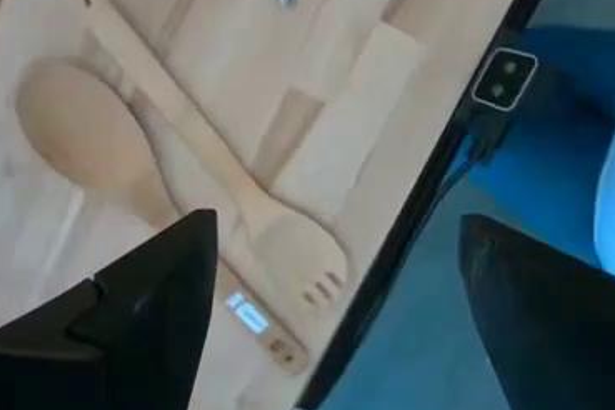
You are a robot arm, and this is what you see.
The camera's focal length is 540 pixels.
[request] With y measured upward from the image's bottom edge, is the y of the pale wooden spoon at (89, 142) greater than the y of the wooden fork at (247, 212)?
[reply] yes
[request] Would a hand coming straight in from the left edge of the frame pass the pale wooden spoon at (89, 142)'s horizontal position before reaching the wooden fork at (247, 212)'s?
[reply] yes
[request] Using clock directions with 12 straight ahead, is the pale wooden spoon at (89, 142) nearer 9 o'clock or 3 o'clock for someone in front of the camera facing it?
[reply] 3 o'clock
